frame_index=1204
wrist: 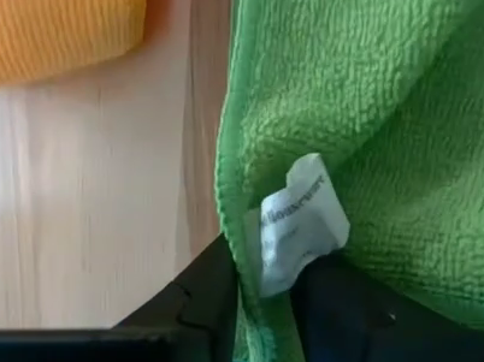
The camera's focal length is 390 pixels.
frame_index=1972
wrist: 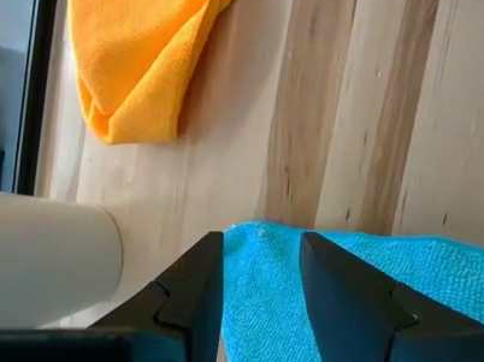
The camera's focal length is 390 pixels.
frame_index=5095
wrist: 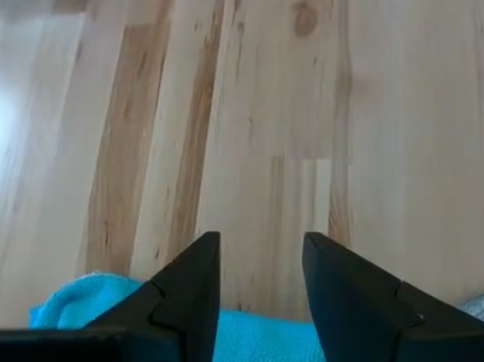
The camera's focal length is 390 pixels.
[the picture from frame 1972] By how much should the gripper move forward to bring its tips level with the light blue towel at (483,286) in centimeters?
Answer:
2.8
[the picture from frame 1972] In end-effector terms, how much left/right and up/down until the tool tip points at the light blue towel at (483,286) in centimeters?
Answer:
right by 8.5, down by 3.2
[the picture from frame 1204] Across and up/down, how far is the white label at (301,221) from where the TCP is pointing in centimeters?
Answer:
right by 0.5, up by 2.0
